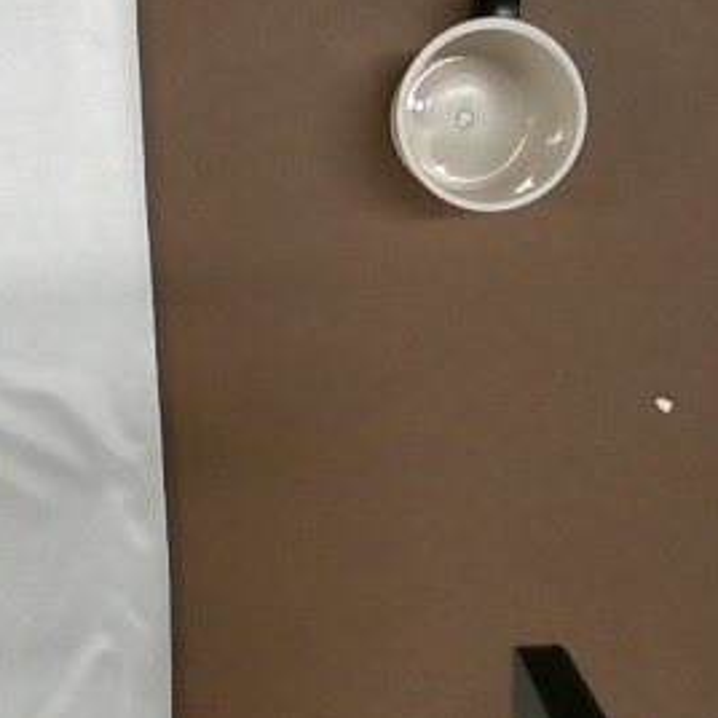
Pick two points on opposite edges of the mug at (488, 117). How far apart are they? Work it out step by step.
Physical size ≈ 10.7 cm
Edge pixels: (431, 193), (550, 38)
Size in the image = sqrt((550 - 431)^2 + (193 - 38)^2) = 195 px
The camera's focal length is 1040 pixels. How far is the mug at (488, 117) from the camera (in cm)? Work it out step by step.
Distance from the camera = focal length * physical size / size in the image = 1040 * 10.7 / 195 = 57.1 cm
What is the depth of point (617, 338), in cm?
61.2
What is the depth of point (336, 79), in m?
0.597
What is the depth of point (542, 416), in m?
0.619
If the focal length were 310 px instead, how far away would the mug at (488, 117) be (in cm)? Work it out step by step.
Distance from the camera = focal length * physical size / size in the image = 310 * 10.7 / 195 = 17.0 cm
